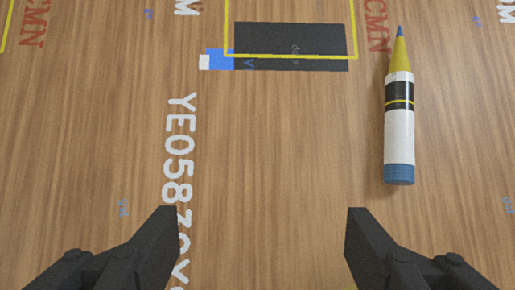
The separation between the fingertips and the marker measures 11.6 centimetres.
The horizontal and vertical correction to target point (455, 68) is 13.7 centimetres right and 6.2 centimetres up.
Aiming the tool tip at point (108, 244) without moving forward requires 9.0 centimetres left and 3.5 centimetres down.
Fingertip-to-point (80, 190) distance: 12.3 centimetres.
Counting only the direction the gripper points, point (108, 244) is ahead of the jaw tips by 4.0 centimetres.
